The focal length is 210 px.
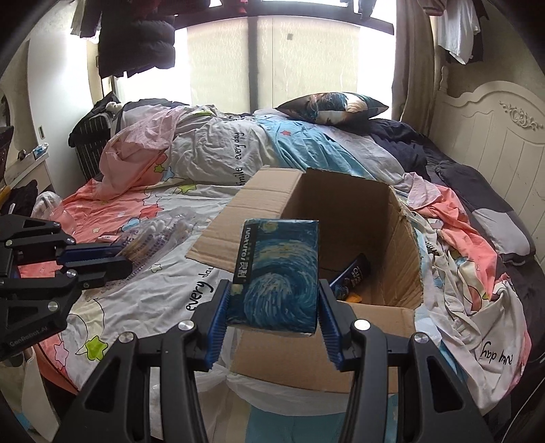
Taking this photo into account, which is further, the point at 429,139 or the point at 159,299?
the point at 429,139

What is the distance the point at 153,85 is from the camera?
105.7 cm

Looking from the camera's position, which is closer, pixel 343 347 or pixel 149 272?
pixel 343 347

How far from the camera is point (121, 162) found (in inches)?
22.31

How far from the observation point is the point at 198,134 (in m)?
0.62

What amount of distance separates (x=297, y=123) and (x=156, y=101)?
24.48 inches

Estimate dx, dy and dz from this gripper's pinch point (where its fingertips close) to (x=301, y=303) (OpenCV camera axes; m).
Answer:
(0.013, -0.003, -0.033)

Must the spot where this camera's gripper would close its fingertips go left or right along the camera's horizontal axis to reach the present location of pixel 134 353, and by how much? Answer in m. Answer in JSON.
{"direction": "left", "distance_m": 0.053}

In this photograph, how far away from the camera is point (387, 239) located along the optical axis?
1.043 ft

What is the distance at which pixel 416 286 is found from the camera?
0.589 feet

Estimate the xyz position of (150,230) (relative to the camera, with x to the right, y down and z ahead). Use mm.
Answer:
(-80, -2, 120)

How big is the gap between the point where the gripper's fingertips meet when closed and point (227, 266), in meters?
0.08

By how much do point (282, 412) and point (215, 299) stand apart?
0.665 feet

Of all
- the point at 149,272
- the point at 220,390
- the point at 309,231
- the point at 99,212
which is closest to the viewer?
the point at 309,231

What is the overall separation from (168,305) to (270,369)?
0.879 feet

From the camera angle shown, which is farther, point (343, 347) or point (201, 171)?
point (201, 171)

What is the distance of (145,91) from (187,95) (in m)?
0.36

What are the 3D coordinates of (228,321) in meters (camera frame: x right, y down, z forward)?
(-0.023, 0.045, 0.097)

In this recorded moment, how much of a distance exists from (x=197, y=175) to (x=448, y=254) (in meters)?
0.74

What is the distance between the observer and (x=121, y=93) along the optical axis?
3.385 feet

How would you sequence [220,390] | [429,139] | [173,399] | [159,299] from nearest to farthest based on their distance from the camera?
[173,399], [220,390], [159,299], [429,139]

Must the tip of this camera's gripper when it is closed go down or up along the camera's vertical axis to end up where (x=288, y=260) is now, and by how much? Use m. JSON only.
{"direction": "up", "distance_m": 0.022}

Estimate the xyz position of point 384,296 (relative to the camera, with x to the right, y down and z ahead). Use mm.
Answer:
(173, 99, 283)

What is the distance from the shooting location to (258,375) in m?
0.12

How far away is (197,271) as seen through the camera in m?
0.38

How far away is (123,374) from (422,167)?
33.38 inches

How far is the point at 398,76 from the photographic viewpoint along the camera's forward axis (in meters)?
0.86
